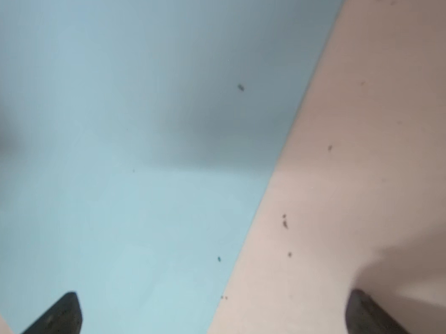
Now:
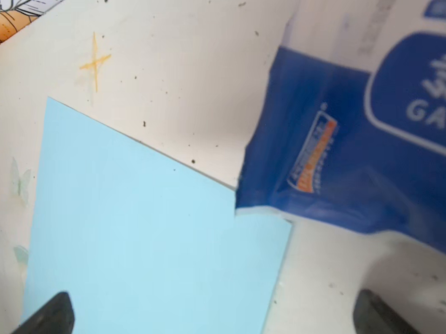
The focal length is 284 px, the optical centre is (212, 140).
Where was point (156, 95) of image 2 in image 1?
out of view
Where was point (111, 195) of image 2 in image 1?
[81, 2]
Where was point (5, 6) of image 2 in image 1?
out of view
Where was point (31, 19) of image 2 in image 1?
out of view
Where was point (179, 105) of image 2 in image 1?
out of view
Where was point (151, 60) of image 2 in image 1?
out of view
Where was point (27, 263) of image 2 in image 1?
out of view
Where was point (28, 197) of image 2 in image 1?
out of view
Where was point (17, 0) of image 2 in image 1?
out of view
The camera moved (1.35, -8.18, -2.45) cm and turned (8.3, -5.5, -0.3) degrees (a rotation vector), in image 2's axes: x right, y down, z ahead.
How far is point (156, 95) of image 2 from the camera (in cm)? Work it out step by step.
Match in image 1: out of view, so can't triangulate
Estimated depth ≈ 16.7 cm
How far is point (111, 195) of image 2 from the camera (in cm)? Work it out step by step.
Match in image 1: (81, 2)
Lens distortion: small, but non-square pixels can throw off triangulation
Estimated depth ≈ 19.3 cm
